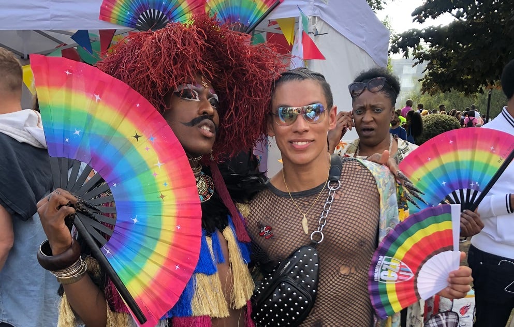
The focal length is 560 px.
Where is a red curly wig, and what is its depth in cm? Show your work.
Pixel: (208, 60)
Opposite edges: (120, 42), (269, 101)
Span in pixels = √((269 - 120)² + (101 - 42)²) = 160 px
Actual span ≈ 42.6 cm
Distance from the camera = focal length × actual span / span in pixels = 560 × 42.6 / 160 = 149.1 cm
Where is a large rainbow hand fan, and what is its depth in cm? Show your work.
Pixel: (414, 259)
Opposite edges: (375, 310), (458, 205)
Span in pixels = √((458 - 375)² + (310 - 205)²) = 134 px
Actual span ≈ 33.6 cm
Distance from the camera = focal length × actual span / span in pixels = 560 × 33.6 / 134 = 140.4 cm
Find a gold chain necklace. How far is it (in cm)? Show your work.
Pixel: (304, 214)
Opposite edges: (282, 168), (308, 234)
Span in pixels = √((308 - 282)² + (234 - 168)²) = 71 px
Actual span ≈ 18.9 cm
Distance from the camera = focal length × actual span / span in pixels = 560 × 18.9 / 71 = 149.1 cm
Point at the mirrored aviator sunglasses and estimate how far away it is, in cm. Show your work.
Pixel: (295, 111)
Opposite edges: (274, 117), (324, 110)
Span in pixels = √((324 - 274)² + (117 - 110)²) = 50 px
Actual span ≈ 13.7 cm
Distance from the camera = focal length × actual span / span in pixels = 560 × 13.7 / 50 = 153.4 cm
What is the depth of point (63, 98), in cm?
119.1
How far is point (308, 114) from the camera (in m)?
1.499
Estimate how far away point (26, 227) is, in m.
1.636
